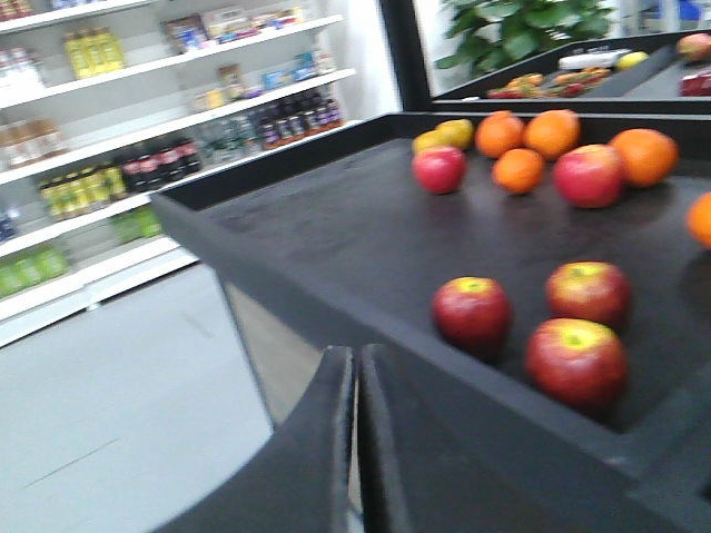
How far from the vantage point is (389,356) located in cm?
10.9

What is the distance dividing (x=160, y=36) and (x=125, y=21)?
18.2 cm

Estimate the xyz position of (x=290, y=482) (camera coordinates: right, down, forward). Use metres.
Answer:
(-0.008, 0.027, 0.069)

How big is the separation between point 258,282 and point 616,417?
0.513 metres

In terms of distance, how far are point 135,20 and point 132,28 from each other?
0.134 feet

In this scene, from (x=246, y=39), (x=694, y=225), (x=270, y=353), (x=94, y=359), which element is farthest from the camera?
(x=246, y=39)

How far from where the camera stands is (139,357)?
86.18 inches

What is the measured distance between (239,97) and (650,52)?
2.114m

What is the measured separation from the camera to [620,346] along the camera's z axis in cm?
43.7

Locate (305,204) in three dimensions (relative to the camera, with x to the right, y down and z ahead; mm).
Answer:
(-110, -136, 1196)

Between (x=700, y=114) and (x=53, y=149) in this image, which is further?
(x=53, y=149)

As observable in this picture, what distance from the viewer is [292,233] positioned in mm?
1046

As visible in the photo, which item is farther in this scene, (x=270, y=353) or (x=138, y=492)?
(x=138, y=492)

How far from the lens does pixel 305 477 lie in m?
0.070

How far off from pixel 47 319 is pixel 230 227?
1.946 meters

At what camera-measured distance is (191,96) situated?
310.2 centimetres

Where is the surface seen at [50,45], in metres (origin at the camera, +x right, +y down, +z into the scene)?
(-1.444, -1.052, 2.595)

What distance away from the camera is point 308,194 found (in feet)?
4.134

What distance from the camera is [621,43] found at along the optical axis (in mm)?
1764

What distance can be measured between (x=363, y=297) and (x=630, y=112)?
2.330 feet

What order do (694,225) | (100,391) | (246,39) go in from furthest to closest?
1. (246,39)
2. (100,391)
3. (694,225)

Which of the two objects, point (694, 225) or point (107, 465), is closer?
point (694, 225)

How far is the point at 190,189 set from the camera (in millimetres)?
1294
